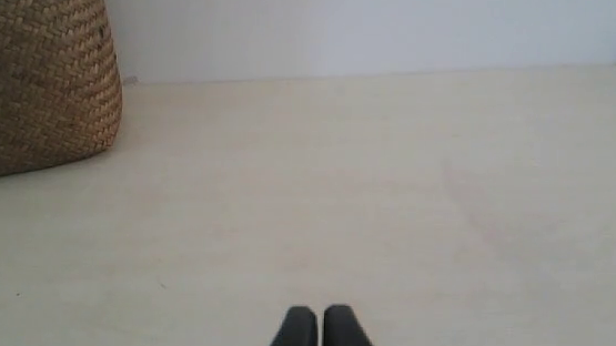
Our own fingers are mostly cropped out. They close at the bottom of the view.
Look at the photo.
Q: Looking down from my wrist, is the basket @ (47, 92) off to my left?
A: yes
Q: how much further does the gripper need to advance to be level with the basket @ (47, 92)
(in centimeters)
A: 36.3 cm
